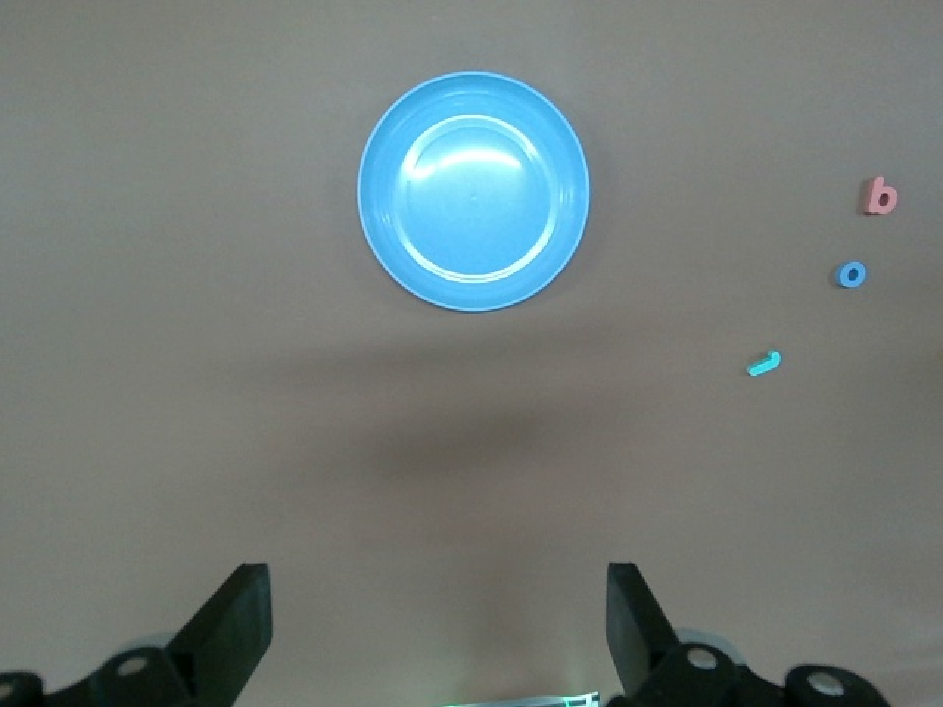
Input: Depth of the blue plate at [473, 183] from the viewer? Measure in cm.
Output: Around 49.9 cm.
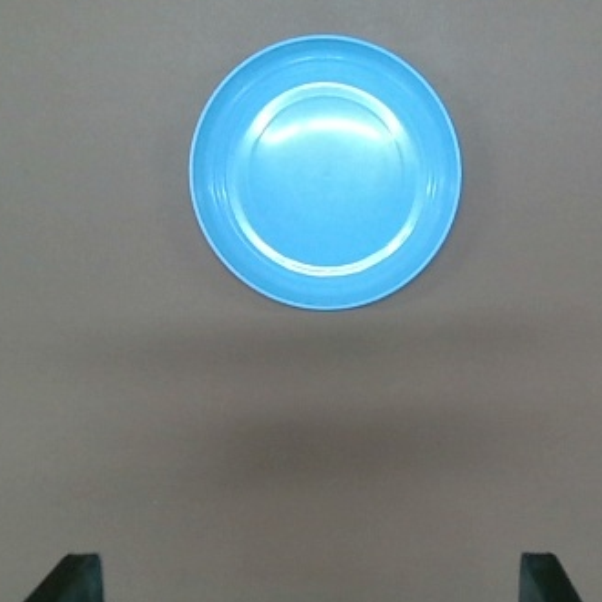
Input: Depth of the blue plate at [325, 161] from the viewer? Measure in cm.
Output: Around 52.9 cm.
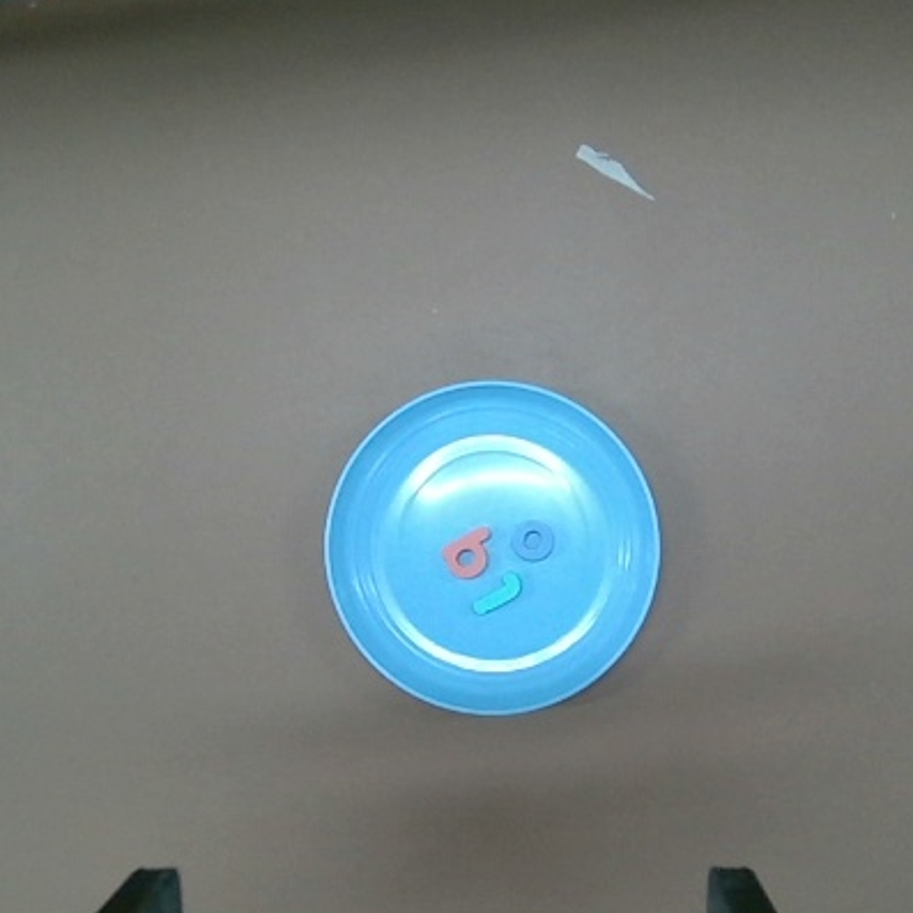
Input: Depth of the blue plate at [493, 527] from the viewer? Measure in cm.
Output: Around 54.2 cm.
